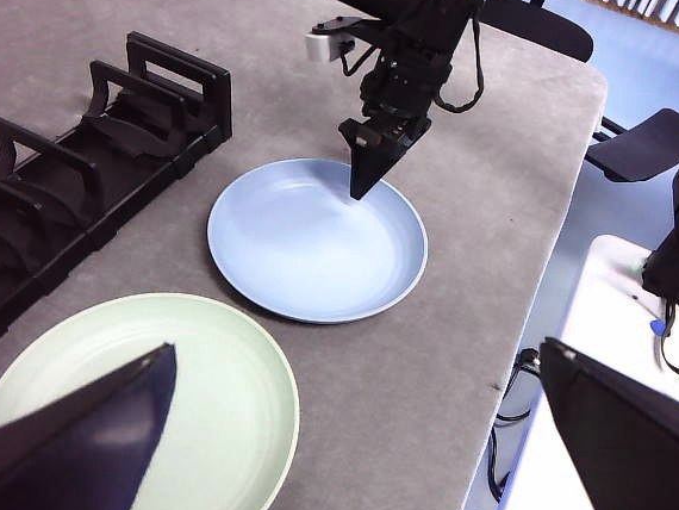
Input: what is the distance from camera to the blue plate at (303, 249) minus the distance to the green plate at (218, 403)
Output: Along the optical axis, the blue plate at (303, 249) lies beyond the green plate at (218, 403) by 110 millimeters.
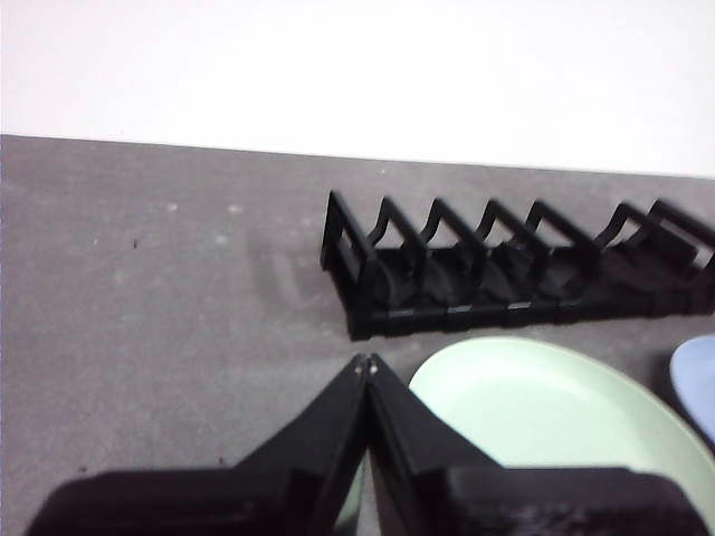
Input: what is the distance from camera to point (698, 236) minus the distance to the green plate at (547, 414)
Output: Along the optical axis, point (698, 236) lies beyond the green plate at (547, 414) by 170 millimeters.
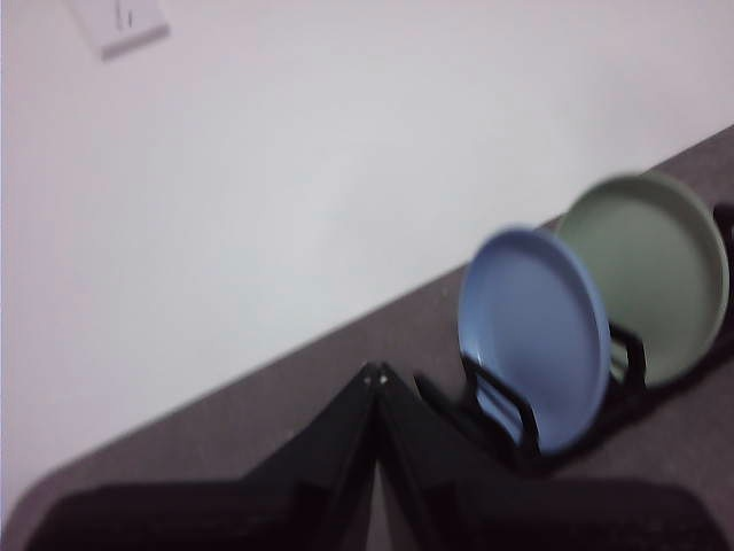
Input: what is the distance from camera to point (633, 102) minus the distance to the blue plate at (535, 332)
Output: Along the optical axis, point (633, 102) lies beyond the blue plate at (535, 332) by 409 millimeters.
